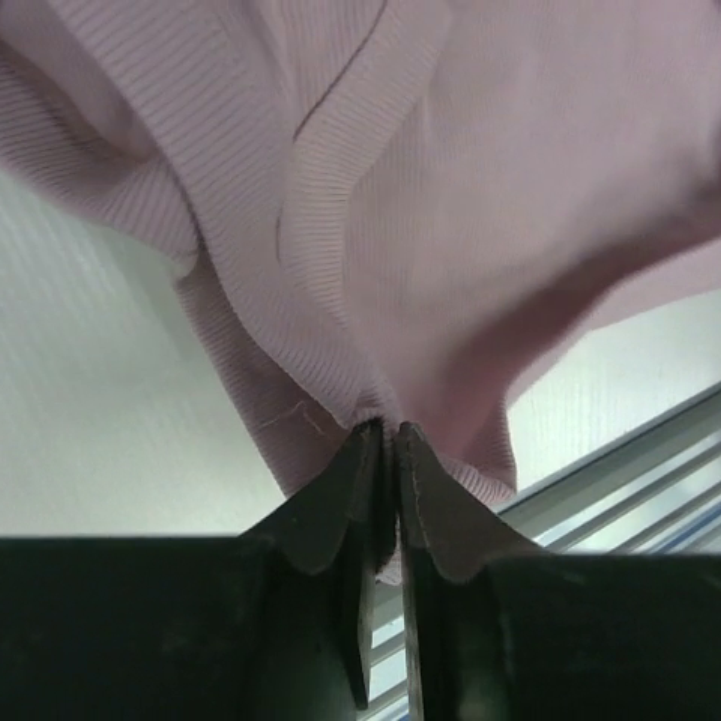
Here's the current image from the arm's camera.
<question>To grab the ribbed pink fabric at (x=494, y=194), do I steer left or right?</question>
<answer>right</answer>
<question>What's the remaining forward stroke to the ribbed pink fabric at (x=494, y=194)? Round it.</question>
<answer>3 inches in the pointing direction.</answer>
